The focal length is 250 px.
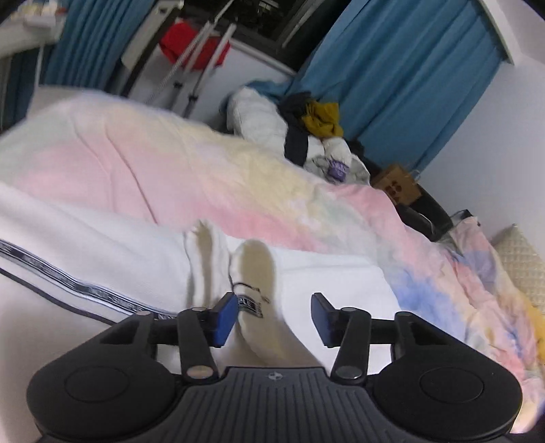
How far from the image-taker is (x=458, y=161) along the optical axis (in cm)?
180.2

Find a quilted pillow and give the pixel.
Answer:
[521, 262]

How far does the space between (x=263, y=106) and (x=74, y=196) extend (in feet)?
3.78

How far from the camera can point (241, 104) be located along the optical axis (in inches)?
43.47

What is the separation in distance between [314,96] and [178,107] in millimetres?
833

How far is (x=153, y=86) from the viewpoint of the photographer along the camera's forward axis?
3.886ft

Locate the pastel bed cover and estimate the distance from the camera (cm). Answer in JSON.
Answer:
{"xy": [204, 177], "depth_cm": 35.9}

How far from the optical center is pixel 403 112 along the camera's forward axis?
162.0cm

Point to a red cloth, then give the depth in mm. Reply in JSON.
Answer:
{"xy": [178, 41], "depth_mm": 957}

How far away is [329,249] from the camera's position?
465mm

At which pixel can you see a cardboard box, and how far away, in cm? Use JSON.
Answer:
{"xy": [396, 186], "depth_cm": 178.3}

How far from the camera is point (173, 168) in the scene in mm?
321

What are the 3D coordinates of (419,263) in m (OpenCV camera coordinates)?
(0.443, 0.084, 0.703)

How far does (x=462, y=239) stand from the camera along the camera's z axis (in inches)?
51.92

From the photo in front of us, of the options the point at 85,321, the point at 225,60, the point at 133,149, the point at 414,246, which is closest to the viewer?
the point at 85,321

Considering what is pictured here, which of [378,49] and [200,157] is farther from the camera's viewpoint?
[378,49]

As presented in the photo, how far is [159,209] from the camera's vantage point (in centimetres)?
26.0

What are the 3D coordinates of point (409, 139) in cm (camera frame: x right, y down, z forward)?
(111.2, -81.4, 181.7)

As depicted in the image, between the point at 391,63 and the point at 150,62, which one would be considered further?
the point at 391,63

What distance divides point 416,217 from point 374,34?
1.25m

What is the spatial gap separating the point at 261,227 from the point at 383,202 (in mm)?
520

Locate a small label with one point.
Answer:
(250, 305)
